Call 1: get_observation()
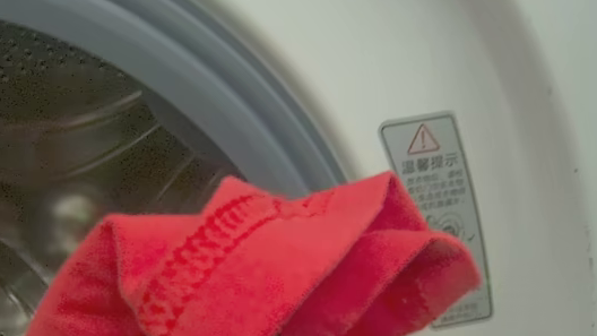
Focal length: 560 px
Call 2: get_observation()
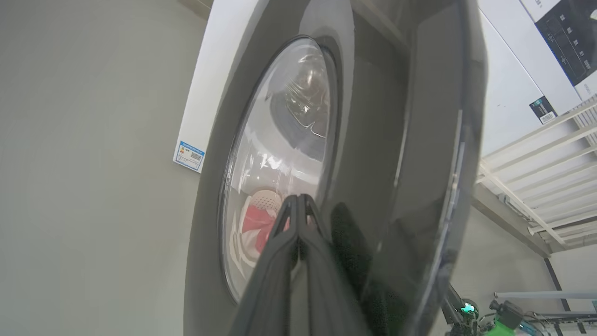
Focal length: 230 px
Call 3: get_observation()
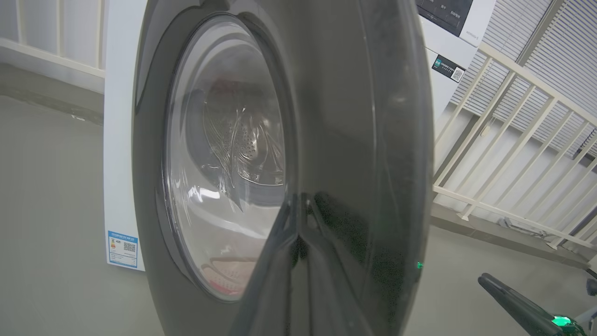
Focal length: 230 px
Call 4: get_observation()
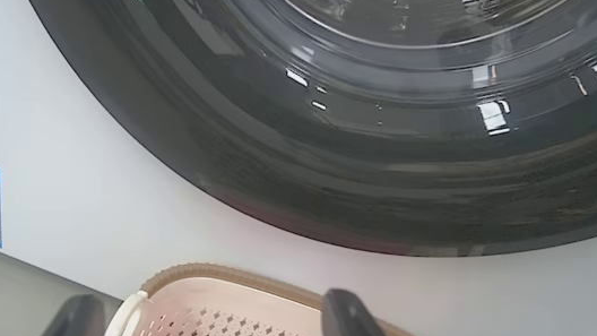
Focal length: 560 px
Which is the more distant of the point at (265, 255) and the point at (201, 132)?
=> The point at (265, 255)
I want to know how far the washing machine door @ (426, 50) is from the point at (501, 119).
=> Roughly 5.8cm
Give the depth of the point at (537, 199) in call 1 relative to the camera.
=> Roughly 16.5cm
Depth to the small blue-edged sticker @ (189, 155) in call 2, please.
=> Roughly 57.9cm
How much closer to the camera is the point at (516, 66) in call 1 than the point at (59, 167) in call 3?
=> 52.5cm
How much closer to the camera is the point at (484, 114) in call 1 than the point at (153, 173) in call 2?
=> 49.3cm
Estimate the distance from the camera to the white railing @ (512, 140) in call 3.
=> Roughly 121.1cm
